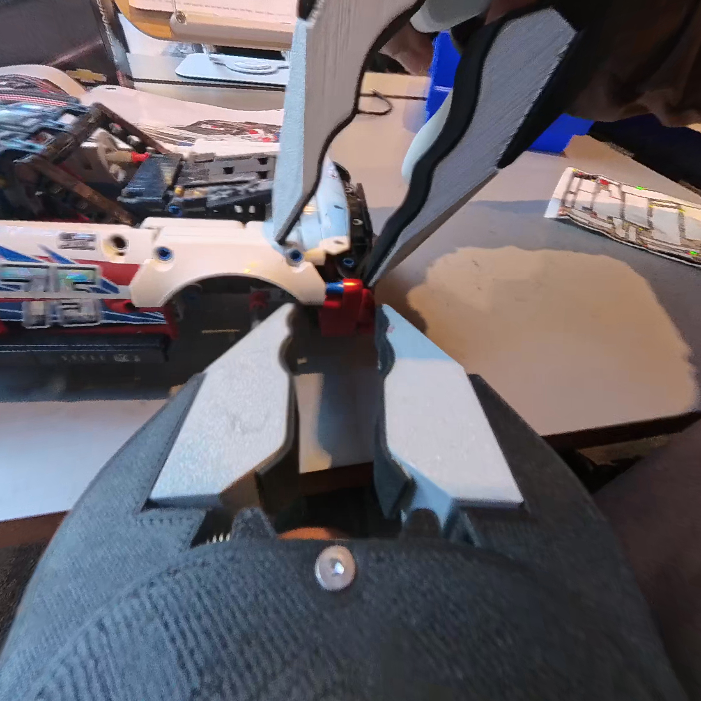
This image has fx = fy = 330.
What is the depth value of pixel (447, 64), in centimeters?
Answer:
about 47.3 centimeters
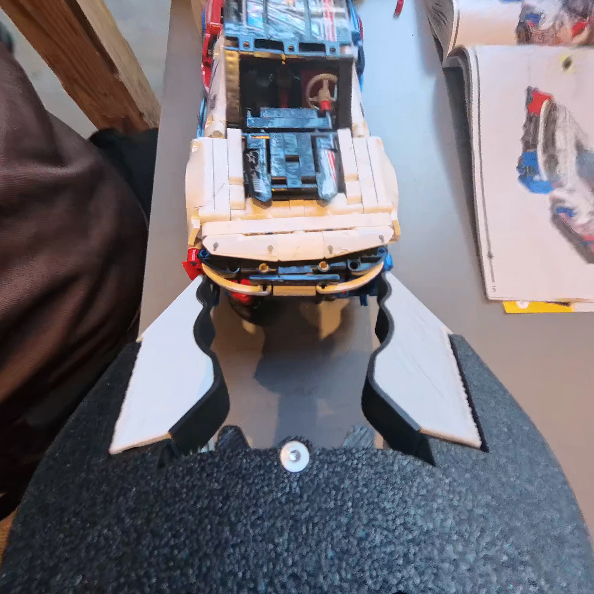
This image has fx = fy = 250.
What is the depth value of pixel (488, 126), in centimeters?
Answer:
about 21.3 centimeters
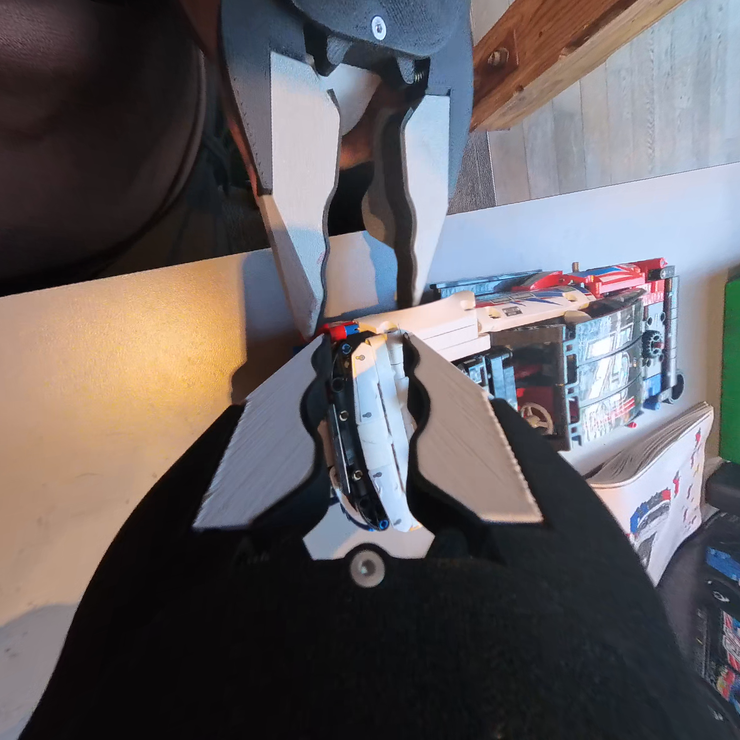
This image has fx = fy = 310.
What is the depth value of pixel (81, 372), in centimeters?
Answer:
about 15.6 centimeters
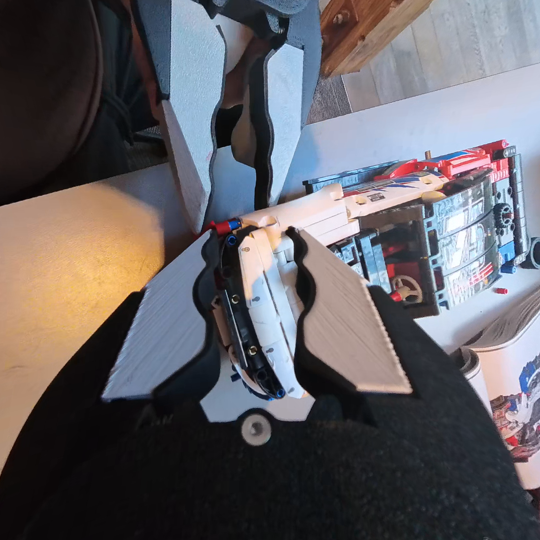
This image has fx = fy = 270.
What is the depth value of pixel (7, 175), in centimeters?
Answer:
about 18.4 centimeters
